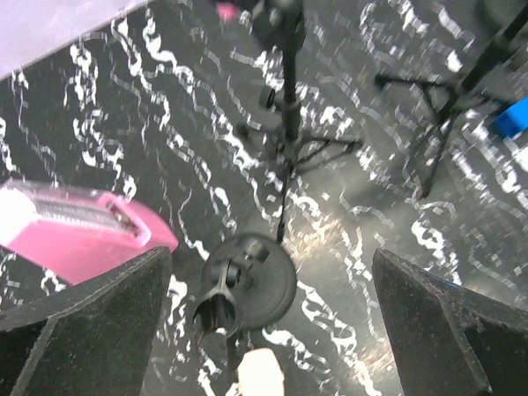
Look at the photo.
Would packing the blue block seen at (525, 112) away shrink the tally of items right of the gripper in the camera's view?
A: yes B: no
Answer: A: yes
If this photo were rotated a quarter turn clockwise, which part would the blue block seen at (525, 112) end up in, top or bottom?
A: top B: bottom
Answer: B: bottom
